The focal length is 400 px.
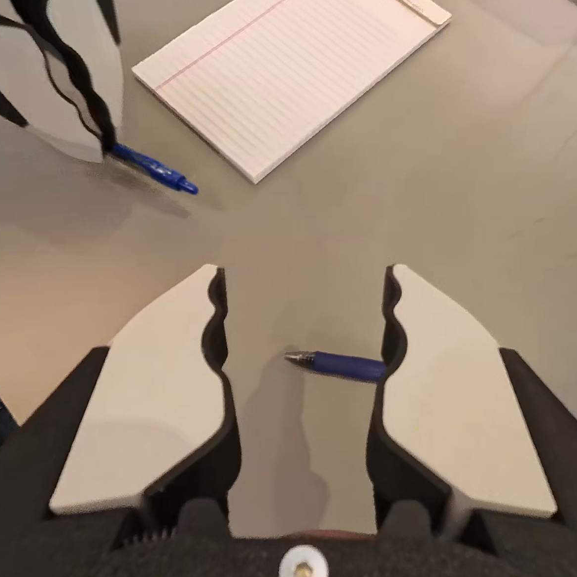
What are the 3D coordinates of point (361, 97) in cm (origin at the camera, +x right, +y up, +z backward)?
(5.3, 13.3, -28.1)

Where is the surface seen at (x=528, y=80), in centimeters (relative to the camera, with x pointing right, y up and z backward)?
(17.5, 15.0, -28.2)

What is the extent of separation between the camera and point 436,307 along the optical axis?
4.00 inches

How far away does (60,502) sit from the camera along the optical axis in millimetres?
61

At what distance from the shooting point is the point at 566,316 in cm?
22.3

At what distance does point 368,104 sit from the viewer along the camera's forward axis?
0.915 ft

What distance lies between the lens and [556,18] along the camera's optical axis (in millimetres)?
300

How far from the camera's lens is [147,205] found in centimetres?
25.7

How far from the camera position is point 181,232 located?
0.250m

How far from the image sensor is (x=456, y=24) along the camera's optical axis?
30.2 cm

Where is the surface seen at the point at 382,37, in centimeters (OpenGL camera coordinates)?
(7.0, 18.4, -29.4)

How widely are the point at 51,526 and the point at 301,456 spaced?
160 millimetres

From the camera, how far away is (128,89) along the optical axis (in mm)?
289
